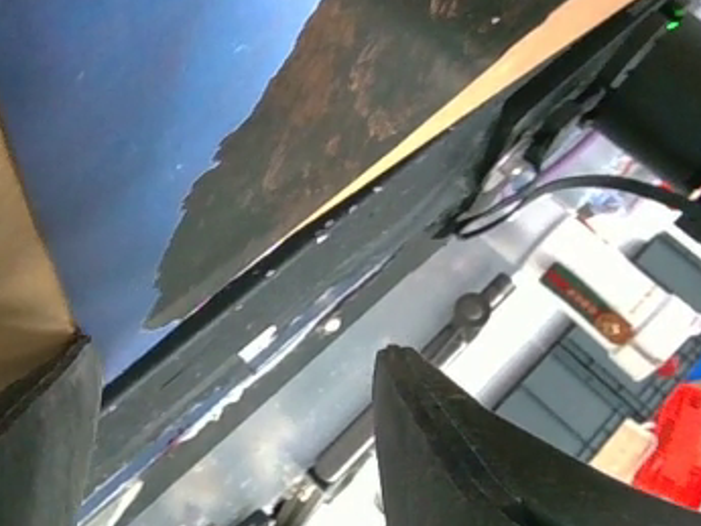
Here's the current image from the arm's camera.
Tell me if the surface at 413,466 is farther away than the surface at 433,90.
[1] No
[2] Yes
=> 1
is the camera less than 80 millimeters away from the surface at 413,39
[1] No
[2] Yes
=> 1
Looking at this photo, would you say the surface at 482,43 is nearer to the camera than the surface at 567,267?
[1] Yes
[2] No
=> 1
